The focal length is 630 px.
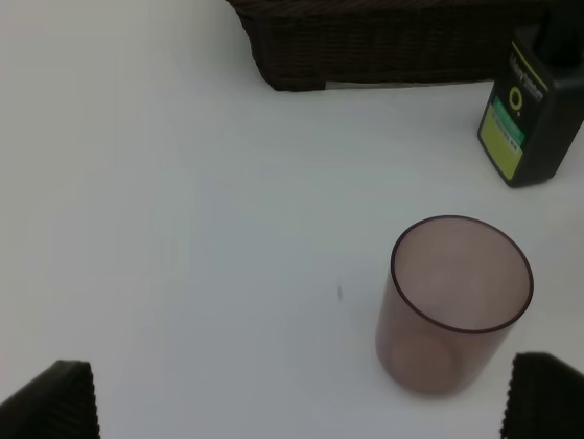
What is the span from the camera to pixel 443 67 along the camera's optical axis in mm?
528

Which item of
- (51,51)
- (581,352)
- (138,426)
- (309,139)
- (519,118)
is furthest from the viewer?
(51,51)

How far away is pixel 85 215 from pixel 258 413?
0.625 ft

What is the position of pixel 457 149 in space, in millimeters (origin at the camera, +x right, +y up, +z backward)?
(129, 54, -501)

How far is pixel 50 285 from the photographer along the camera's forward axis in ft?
1.343

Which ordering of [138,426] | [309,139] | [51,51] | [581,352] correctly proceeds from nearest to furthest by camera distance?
1. [138,426]
2. [581,352]
3. [309,139]
4. [51,51]

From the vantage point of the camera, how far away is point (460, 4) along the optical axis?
1.504 feet

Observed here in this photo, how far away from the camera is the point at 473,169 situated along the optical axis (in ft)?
1.600

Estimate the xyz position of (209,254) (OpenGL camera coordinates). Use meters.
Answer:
(-0.056, -0.024, -0.429)

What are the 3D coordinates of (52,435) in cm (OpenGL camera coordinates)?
(-3.5, -3.2, -9.3)

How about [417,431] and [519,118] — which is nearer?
[417,431]

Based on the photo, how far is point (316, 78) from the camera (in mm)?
528

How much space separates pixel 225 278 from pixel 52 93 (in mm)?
240

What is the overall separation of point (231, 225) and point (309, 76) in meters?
0.157

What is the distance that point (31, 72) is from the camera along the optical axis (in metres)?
0.546

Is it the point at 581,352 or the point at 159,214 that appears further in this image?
the point at 159,214

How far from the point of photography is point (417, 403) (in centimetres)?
36.7

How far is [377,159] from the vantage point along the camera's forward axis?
492mm

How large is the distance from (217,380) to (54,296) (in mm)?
122

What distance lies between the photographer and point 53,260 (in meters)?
0.422

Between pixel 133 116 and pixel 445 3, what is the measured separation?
25.5cm

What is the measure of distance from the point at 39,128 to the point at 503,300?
0.371 meters
